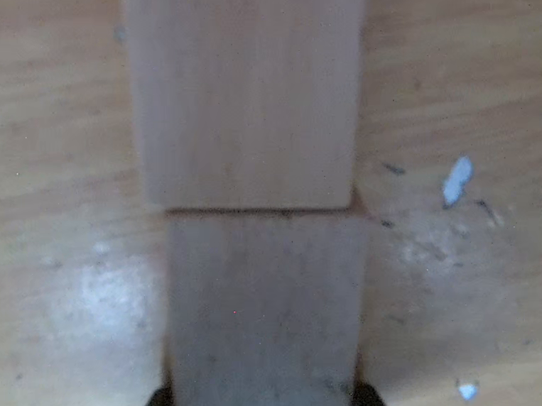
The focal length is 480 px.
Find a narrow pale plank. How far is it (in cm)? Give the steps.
Location: (236, 383)
Endpoints: (174, 391), (350, 391)
Apparent size = 350 − 174 = 176 px
Real size ≈ 3.2 cm
Distance from the camera = focal length × real size / apparent size = 480 × 3.2 / 176 = 8.7 cm
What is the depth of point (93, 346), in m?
0.09
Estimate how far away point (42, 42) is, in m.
0.07
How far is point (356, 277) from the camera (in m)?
0.08
